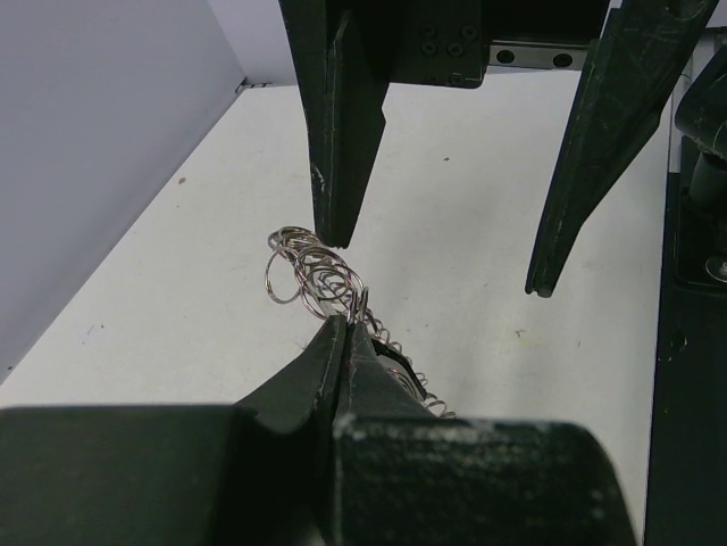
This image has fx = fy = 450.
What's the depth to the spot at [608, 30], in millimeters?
Approx. 108 millimeters

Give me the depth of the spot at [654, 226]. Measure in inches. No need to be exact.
Approx. 17 inches

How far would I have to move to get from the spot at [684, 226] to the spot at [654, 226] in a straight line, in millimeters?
Approx. 24 millimeters

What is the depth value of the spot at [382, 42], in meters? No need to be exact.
Approx. 0.15 meters

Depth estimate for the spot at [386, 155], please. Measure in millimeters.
Approx. 612 millimeters

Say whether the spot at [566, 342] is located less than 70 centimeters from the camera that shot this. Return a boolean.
True

